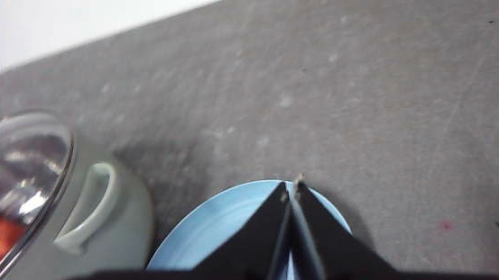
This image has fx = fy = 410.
(1) If I'm the end effector, what's the offset to the blue plate at 221,232 from my fingertips?
Options: 2.7 in to the left, 7.1 in down and 8.4 in forward | 2.7 in to the right, 7.1 in up and 8.4 in forward | 2.7 in to the right, 7.1 in down and 8.4 in forward | 2.7 in to the left, 7.1 in up and 8.4 in forward
Solution: 2.7 in to the left, 7.1 in down and 8.4 in forward
